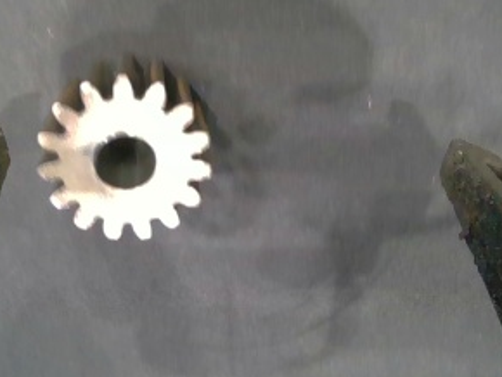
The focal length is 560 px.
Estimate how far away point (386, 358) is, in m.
0.198
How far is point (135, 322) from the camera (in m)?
0.186
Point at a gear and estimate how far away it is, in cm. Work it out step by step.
Location: (130, 168)
Opposite edges: (88, 82), (161, 222)
Apparent size = sqrt((161 - 88)^2 + (222 - 82)^2) = 158 px
Actual size ≈ 3.9 cm
Depth = focal length * actual size / apparent size = 560 * 3.9 / 158 = 13.8 cm
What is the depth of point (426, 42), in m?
0.153
